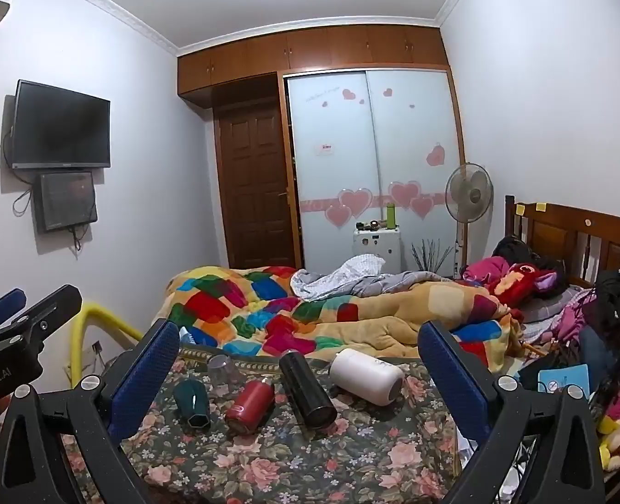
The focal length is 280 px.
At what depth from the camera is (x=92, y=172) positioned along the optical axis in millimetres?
1226

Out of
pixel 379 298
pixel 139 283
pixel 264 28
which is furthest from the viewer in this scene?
pixel 264 28

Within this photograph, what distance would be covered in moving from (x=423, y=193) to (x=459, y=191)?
1.705 ft

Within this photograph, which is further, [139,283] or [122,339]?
[139,283]

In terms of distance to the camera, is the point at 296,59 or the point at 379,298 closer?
the point at 379,298

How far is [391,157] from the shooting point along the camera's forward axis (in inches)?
84.85

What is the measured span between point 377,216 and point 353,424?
1.989 metres

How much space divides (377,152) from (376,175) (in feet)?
0.609

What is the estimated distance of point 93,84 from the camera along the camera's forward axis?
3.603 feet

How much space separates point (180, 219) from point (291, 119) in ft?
4.197

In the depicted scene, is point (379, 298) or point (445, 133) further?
point (445, 133)

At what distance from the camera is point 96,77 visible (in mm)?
1099

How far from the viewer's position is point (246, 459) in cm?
36.6

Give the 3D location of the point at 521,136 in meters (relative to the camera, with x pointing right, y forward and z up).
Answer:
(1.225, 1.188, 0.640)

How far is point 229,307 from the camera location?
1.041 meters

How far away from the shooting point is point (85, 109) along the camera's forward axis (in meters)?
1.023

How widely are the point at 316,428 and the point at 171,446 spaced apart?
26.8cm

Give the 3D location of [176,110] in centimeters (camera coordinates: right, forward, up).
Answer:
(-120.9, 214.8, 128.6)

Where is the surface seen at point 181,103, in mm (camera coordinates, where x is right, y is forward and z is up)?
(-1209, 2237, 1409)

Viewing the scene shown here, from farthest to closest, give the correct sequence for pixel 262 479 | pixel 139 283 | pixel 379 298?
pixel 139 283 > pixel 379 298 > pixel 262 479

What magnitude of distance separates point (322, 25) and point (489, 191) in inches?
75.38

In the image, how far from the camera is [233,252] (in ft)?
10.140

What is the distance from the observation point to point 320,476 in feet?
1.083
